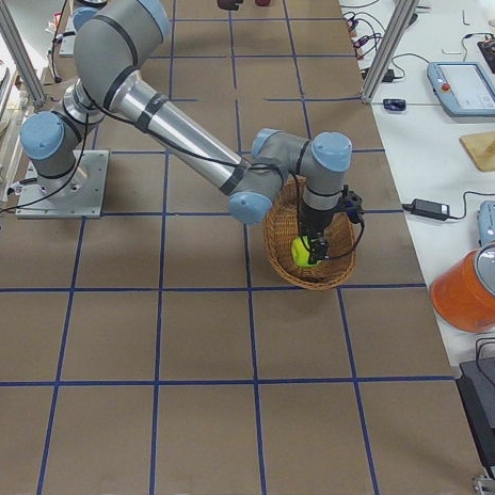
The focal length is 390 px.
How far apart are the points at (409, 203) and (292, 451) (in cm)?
85.3
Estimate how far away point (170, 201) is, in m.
1.208
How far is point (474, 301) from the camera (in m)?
0.955
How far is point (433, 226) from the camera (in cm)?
124.4
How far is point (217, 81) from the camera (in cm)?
147.3
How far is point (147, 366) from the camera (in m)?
0.966
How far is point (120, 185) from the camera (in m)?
1.235
